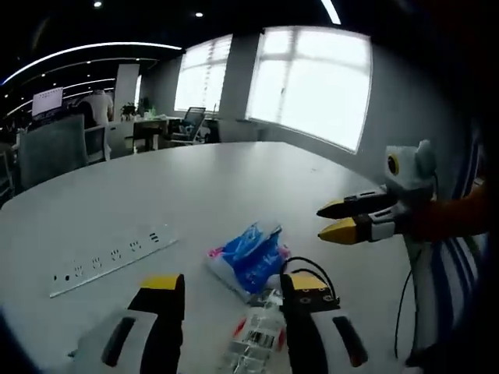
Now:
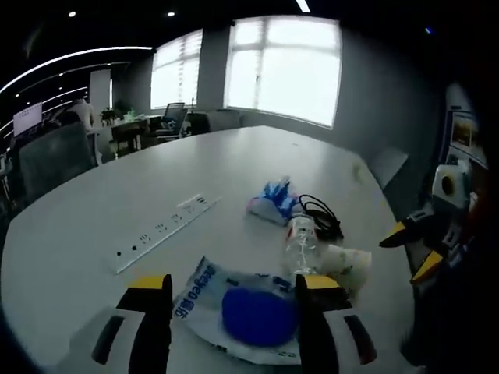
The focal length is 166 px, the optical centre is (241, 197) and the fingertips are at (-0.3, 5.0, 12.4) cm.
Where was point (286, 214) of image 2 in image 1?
[256, 286]
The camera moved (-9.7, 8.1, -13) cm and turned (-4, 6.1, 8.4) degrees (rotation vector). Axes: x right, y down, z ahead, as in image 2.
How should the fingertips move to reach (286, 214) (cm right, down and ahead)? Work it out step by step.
In image 1: (256, 286)
Lens distortion: too large to triangulate
Depth ≈ 35.0 cm
Right of the camera ≈ 9.7 cm
Down from the camera ≈ 3.7 cm
From the fingertips = (right, down, depth) - fingertips = (9.7, 3.7, 35.0) - (-0.3, 5.0, 12.4) = (10.0, -1.3, 22.6) cm
Between the fingers? no
